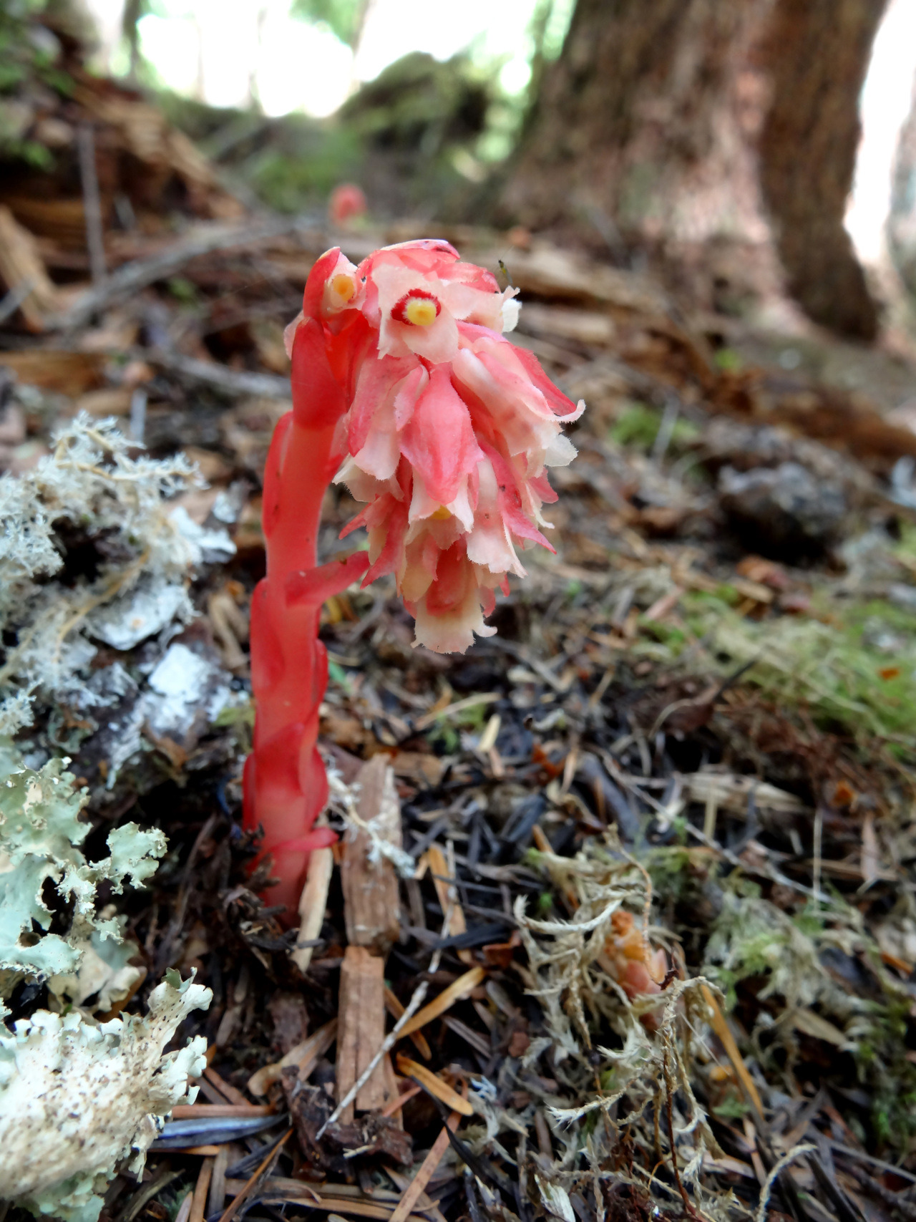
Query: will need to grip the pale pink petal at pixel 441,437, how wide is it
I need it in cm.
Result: About 0.7 centimetres.
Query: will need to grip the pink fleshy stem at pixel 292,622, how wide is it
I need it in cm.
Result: About 0.8 centimetres.
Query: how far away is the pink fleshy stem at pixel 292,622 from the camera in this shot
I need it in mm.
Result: About 113 millimetres.
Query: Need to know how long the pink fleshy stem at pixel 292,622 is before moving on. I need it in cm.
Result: About 7.1 centimetres.
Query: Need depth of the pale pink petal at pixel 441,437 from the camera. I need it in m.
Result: About 0.088 metres.
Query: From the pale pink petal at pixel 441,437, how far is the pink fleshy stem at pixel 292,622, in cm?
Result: About 3.5 centimetres.
